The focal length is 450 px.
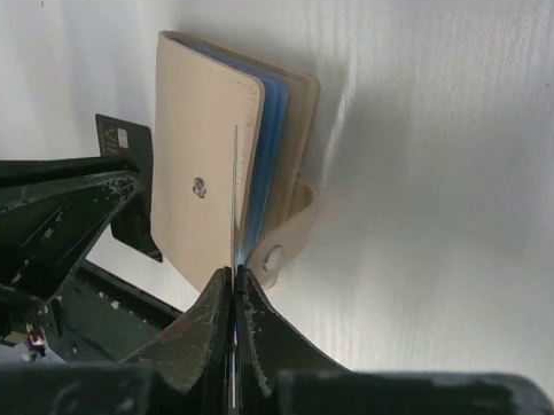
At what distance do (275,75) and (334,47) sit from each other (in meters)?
0.023

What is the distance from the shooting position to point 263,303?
4.27 inches

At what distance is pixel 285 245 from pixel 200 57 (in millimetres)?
79

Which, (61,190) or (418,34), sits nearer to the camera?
(418,34)

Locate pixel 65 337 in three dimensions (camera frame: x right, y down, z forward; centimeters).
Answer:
(-19.9, 12.3, 40.7)

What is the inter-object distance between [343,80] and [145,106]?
0.386 feet

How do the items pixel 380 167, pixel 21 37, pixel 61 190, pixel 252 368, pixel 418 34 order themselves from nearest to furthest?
pixel 252 368
pixel 418 34
pixel 380 167
pixel 61 190
pixel 21 37

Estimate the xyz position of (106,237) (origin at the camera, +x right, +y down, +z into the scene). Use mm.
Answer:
(-119, 21, 305)

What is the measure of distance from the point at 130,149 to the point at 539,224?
0.202 metres

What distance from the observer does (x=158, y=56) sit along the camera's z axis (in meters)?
0.191

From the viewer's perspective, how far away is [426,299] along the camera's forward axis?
0.167 m

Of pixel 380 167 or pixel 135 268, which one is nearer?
pixel 380 167

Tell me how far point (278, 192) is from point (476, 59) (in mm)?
79

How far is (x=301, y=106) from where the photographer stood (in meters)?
0.164

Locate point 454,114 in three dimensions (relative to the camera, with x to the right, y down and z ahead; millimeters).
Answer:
(54, -28, 141)

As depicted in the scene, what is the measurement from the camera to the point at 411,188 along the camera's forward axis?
157mm

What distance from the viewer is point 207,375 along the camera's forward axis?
0.066 meters

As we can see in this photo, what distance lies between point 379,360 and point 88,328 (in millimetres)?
273

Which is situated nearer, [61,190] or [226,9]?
[226,9]

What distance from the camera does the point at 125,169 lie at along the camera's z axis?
0.228 meters

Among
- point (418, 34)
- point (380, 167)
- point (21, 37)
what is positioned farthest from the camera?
point (21, 37)

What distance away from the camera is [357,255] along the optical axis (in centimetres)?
18.0

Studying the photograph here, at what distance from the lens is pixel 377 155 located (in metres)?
0.161
